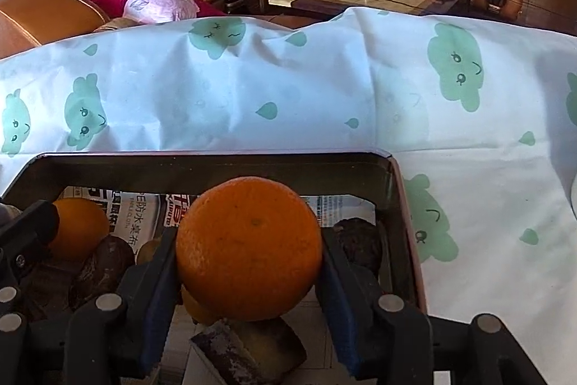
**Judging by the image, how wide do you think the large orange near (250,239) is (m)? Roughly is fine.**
It measures about 0.04 m.

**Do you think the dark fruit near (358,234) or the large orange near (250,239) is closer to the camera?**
The large orange is the nearer one.

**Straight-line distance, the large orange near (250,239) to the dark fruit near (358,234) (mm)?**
Best guess: 61 mm.

